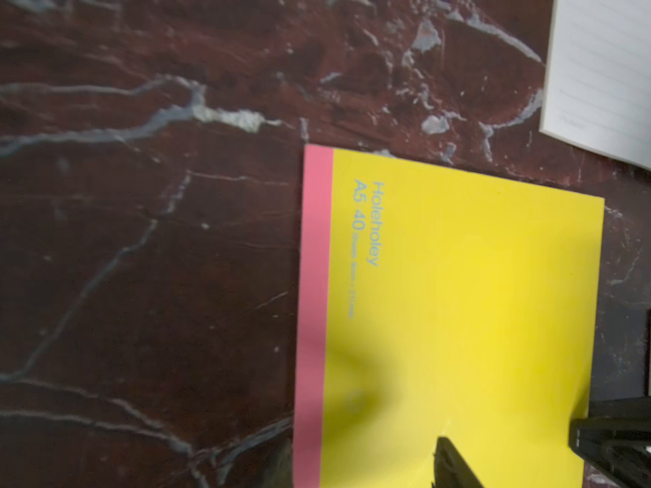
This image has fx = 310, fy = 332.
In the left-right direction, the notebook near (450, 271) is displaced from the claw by 3.7 cm to the right.
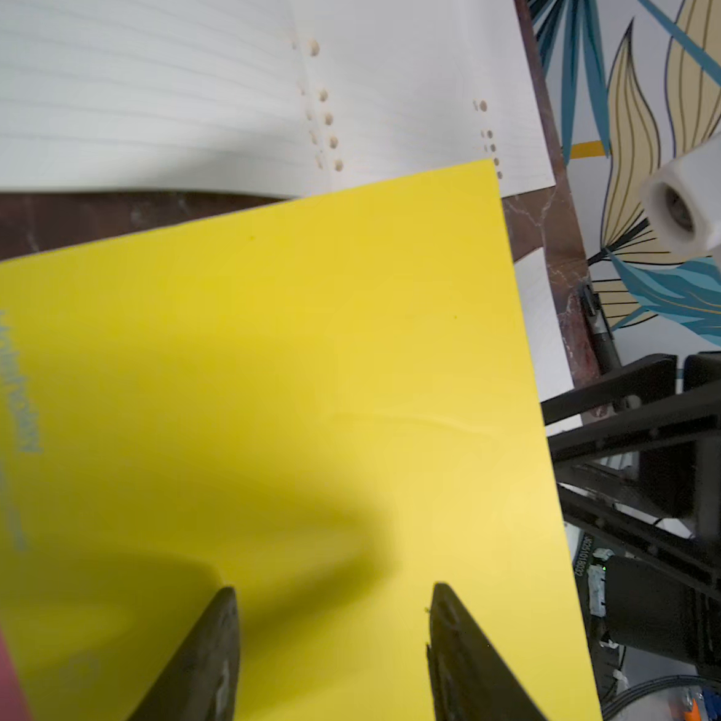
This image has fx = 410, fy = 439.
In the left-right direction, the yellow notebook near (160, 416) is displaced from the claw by 3.8 cm to the left.
